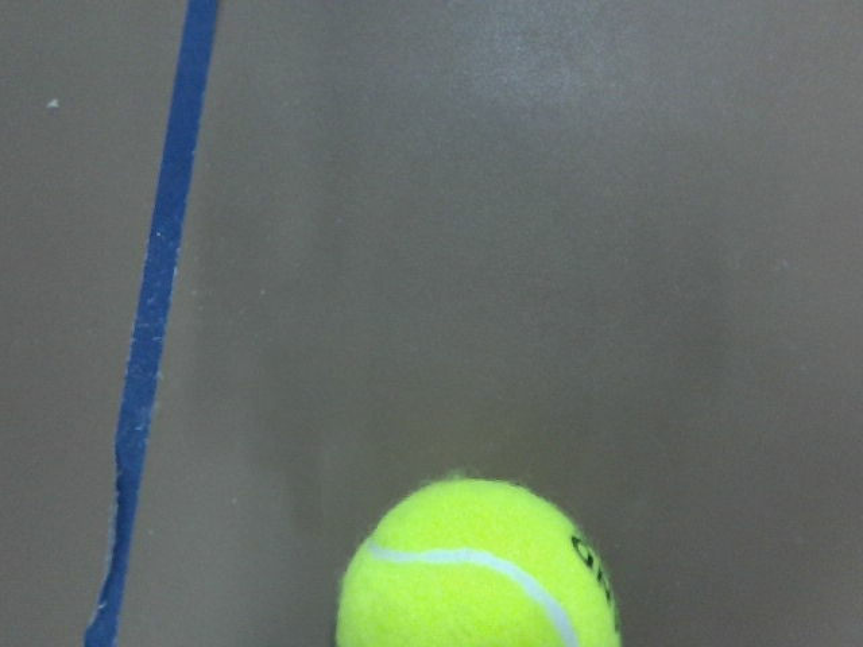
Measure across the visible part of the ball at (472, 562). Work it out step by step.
Physical span ≈ 6.2 cm
Edge pixels: (351, 562), (600, 562)
Span in pixels = 600 − 351 = 249 px
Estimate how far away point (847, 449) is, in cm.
19.3
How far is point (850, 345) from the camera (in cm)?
19.3
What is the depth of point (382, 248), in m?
0.194
